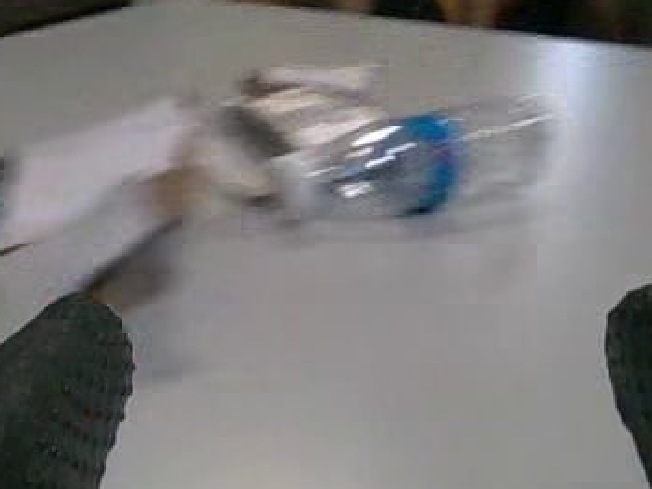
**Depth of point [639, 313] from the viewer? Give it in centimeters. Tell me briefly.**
Somewhere near 9.4 cm.

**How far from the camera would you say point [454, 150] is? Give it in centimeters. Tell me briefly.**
About 38.9 cm.

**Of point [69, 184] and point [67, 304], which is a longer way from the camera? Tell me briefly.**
Point [69, 184].

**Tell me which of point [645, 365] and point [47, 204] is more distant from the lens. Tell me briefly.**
Probably point [47, 204].

